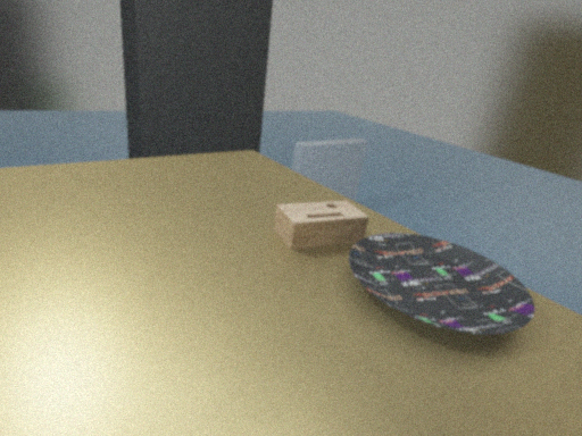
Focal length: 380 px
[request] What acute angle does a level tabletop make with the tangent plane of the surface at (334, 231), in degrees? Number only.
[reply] 90
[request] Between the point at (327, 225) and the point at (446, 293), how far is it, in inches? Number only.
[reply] 7
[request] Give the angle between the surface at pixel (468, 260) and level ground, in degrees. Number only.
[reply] 26
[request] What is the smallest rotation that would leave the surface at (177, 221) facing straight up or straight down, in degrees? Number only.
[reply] 0
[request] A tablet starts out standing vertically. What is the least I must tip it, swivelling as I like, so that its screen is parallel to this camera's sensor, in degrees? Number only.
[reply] 24
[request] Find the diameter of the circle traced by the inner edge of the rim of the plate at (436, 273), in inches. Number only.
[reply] 9
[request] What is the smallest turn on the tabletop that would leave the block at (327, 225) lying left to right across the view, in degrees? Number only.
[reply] 24
